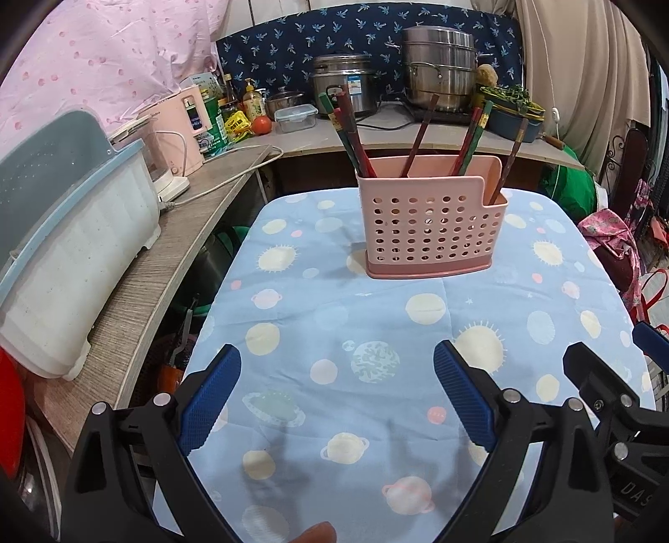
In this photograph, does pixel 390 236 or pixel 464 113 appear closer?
pixel 390 236

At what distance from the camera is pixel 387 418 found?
0.218 metres

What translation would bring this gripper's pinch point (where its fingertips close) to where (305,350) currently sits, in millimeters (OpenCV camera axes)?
(-34, 57, 154)

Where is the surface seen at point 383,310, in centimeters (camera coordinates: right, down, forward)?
(5.9, 4.9, 30.6)

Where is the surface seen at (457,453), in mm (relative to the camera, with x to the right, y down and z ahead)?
(116, 173, 177)

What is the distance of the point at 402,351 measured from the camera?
0.266 m

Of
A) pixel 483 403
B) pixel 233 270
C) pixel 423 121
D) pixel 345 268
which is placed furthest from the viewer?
pixel 233 270

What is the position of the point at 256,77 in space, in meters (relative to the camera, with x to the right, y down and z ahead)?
(-0.385, -0.943, 0.946)

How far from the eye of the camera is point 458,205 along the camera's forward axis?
25.3cm

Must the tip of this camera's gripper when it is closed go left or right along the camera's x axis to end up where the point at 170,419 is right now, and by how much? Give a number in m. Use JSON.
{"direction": "left", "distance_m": 0.053}

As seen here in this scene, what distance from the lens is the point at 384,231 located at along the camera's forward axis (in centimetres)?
29.2

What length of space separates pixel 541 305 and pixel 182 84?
4.332ft

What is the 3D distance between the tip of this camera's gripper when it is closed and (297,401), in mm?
156

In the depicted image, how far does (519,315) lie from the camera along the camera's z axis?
26.1cm

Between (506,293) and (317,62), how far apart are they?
3.083 feet

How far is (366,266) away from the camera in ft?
1.186

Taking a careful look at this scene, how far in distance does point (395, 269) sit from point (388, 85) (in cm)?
109.1

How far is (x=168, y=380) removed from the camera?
374mm

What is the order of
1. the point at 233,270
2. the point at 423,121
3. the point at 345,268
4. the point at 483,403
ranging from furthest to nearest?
the point at 233,270 > the point at 345,268 > the point at 423,121 > the point at 483,403

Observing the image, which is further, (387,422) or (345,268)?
(345,268)

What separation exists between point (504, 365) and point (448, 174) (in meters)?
0.240

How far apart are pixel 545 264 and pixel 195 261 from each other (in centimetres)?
71.8

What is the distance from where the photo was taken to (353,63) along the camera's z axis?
0.693 meters

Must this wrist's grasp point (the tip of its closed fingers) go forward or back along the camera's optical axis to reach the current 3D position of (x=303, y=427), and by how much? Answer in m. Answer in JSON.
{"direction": "forward", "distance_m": 0.091}

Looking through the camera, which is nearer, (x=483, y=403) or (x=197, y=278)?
(x=483, y=403)

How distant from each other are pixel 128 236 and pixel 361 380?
0.387m

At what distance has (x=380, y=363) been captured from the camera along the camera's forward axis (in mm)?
261
